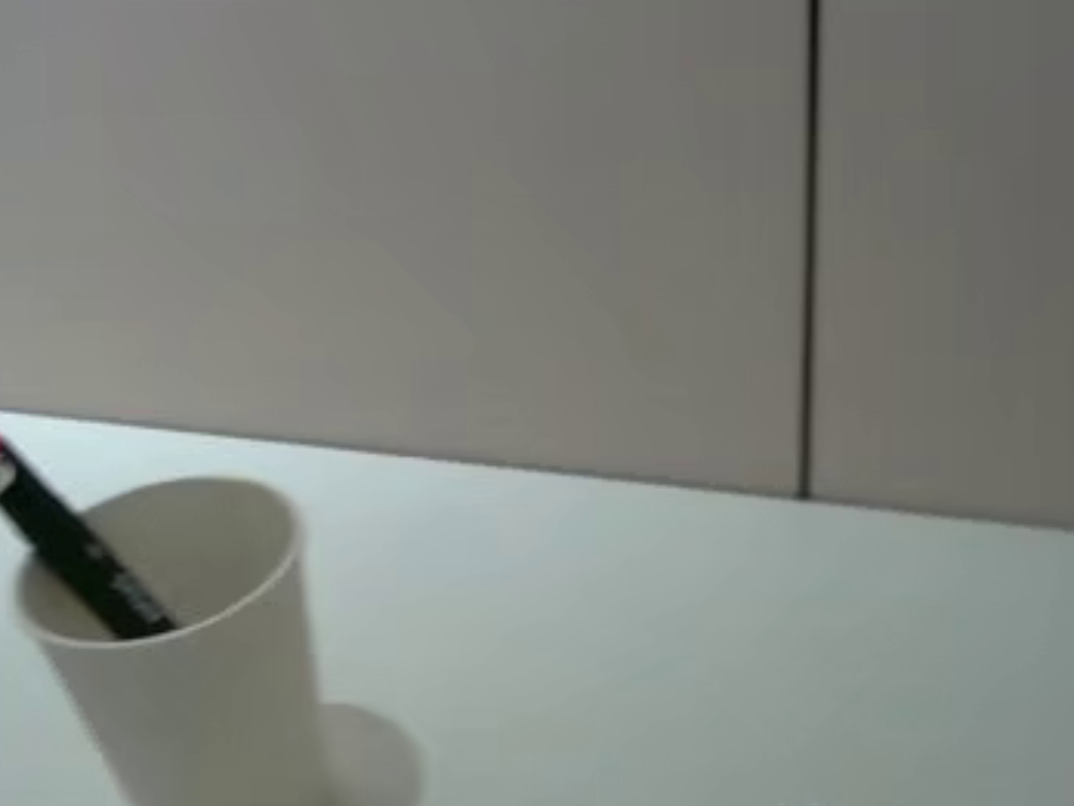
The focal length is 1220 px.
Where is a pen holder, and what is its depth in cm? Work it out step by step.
Pixel: (199, 714)
Edges: (67, 691), (312, 663)
Size in pixels = sqrt((312 - 67)^2 + (691 - 663)^2) = 247 px
Physical size: about 7.2 cm
Distance = focal length * physical size / size in pixels = 1220 * 7.2 / 247 = 35.6 cm
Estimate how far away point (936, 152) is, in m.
0.451
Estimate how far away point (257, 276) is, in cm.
60.0
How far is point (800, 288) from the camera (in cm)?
50.2
